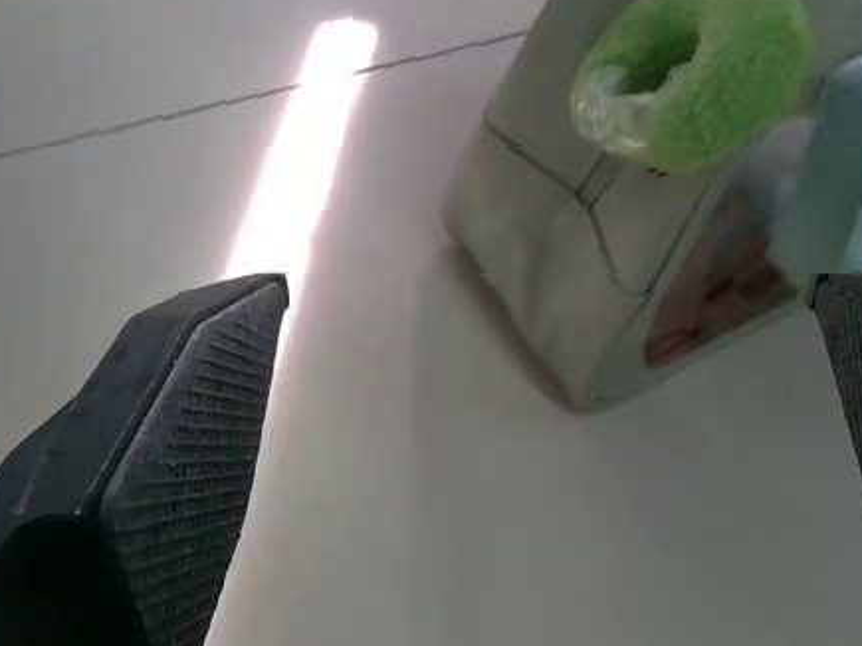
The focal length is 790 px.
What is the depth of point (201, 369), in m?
0.075
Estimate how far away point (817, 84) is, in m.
0.203
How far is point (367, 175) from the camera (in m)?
0.324
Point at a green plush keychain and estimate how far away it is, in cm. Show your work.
Position in the image: (702, 64)
Opposite edges: (591, 138), (799, 0)
Span in pixels = √((799 − 591)² + (138 − 0)²) = 250 px
Physical span ≈ 5.8 cm
Distance from the camera = focal length × physical span / span in pixels = 790 × 5.8 / 250 = 18.3 cm
